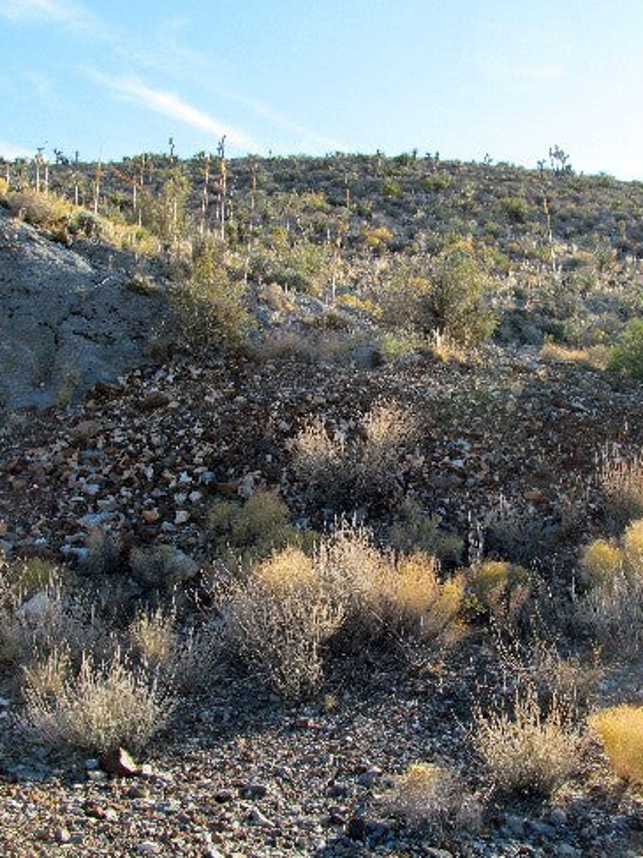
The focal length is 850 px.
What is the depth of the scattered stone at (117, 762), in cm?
438.7
